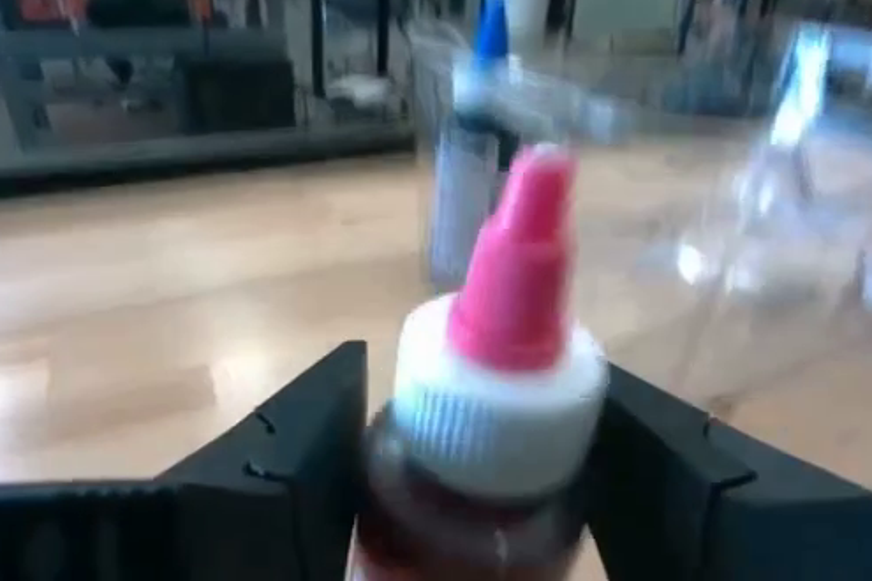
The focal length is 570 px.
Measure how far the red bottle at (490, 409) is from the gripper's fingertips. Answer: Something like 4.3 cm.
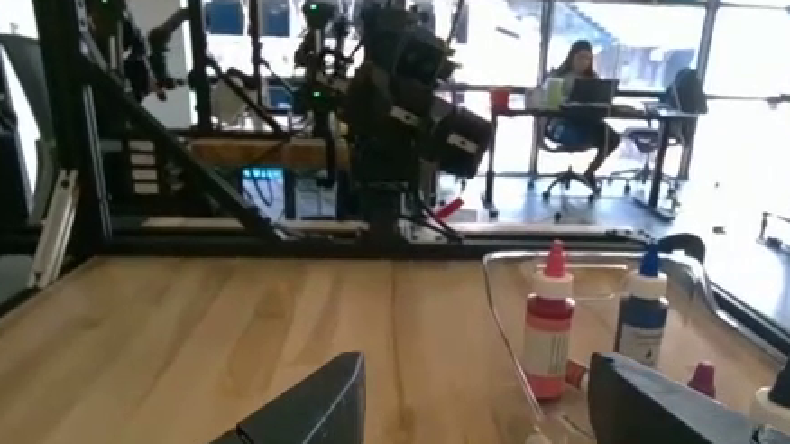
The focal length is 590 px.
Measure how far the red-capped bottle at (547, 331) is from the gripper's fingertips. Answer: Something like 32.5 cm.
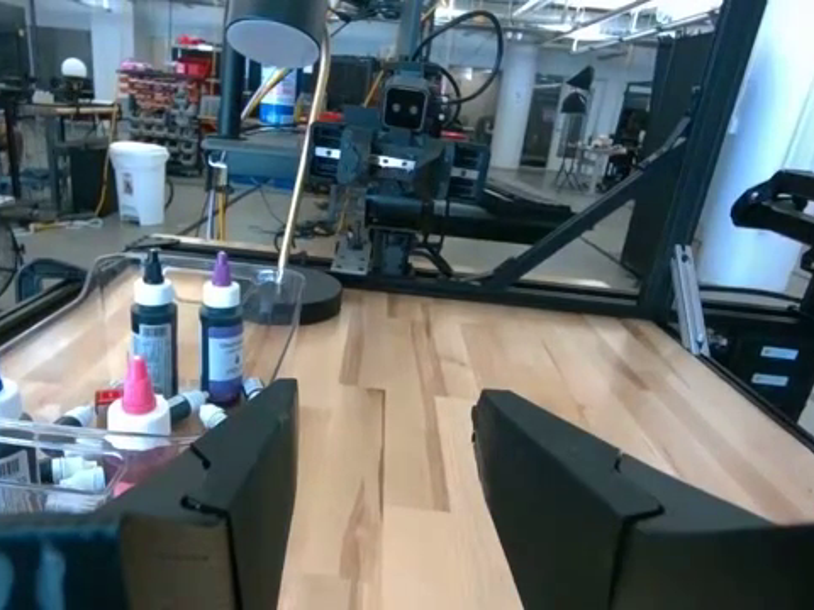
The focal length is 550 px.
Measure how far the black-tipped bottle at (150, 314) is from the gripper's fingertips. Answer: Something like 26.2 cm.
